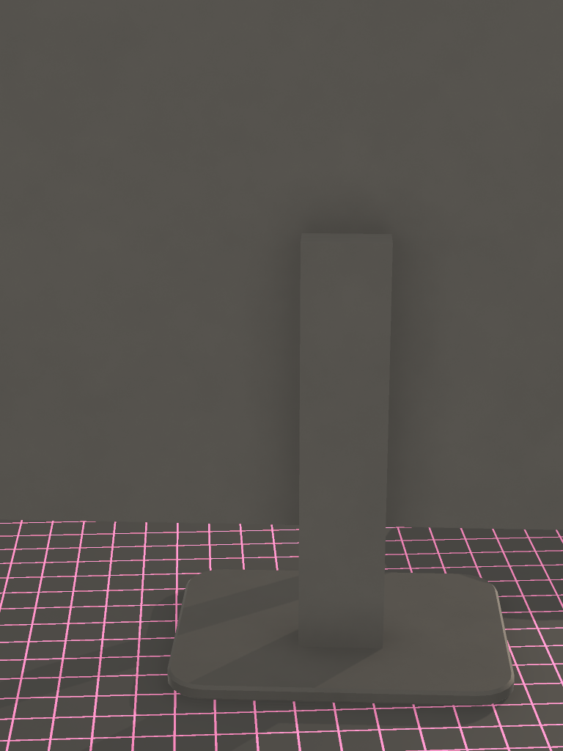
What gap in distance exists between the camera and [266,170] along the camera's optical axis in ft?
3.105

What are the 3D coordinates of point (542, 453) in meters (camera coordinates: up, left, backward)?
(-0.050, -0.166, -0.997)

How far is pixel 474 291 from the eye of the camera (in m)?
0.965

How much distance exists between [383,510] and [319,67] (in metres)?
0.277

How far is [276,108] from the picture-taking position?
0.934 metres

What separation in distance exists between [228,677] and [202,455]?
0.141 metres

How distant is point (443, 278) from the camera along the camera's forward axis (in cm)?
96.3

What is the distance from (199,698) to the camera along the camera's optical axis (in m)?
0.974

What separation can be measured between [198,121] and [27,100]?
0.340 feet

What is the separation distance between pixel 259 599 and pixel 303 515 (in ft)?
0.389

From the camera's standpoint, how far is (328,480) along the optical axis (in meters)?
0.980

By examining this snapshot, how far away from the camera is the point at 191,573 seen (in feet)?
3.752

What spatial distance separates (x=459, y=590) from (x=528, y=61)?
38.0 centimetres

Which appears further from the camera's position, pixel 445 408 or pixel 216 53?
pixel 445 408

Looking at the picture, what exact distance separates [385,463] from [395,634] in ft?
0.429

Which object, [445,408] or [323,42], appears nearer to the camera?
[323,42]

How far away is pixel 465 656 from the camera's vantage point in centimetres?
100.6

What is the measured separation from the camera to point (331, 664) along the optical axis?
997 mm

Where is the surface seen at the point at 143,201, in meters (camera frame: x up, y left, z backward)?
(0.107, 0.085, -0.956)

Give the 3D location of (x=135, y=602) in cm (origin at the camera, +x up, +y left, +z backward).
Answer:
(-16.0, 10.3, -110.0)
